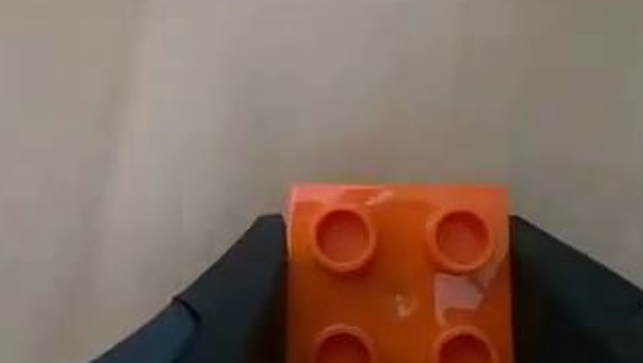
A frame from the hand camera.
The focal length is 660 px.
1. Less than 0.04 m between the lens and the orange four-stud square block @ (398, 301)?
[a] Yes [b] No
b
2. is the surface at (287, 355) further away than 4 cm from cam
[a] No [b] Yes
b
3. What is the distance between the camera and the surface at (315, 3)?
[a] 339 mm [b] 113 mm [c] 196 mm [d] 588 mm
b
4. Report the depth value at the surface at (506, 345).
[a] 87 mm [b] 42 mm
a
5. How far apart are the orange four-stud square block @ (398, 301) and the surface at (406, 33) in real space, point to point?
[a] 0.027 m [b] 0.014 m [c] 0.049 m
c
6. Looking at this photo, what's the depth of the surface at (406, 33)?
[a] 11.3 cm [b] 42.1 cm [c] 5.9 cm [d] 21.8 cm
a
